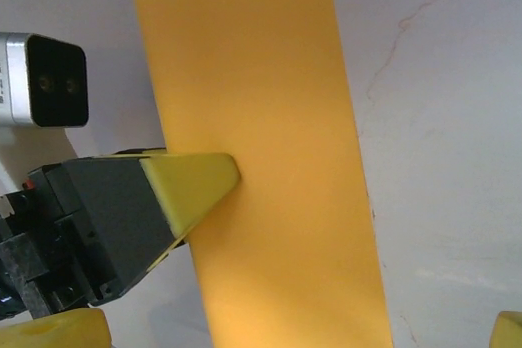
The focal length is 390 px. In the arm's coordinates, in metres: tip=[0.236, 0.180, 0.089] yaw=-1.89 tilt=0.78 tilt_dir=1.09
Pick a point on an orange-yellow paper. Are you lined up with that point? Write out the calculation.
Orange-yellow paper: pixel (242, 42)
Going straight down, the gripper lands at: (446, 226)
Error right in the image ≈ -0.093 m
Error up in the image ≈ 0.065 m
Image right, in the arm's axes = (cos(yaw), sin(yaw)) = (cos(-1.89), sin(-1.89)) = (-0.314, -0.949)
Image up, in the arm's axes = (-sin(yaw), cos(yaw)) = (0.949, -0.314)
Move = error right * image right + error up * image up = -0.093 * (-0.314, -0.949) + 0.065 * (0.949, -0.314) = (0.091, 0.068) m
New position = tip + move = (0.236, 0.180) + (0.091, 0.068) = (0.327, 0.248) m
Distance to move = sqrt(0.091^2 + 0.068^2) = 0.114 m
Lined up (within 0.02 m)? 0.114 >= 0.02, so no
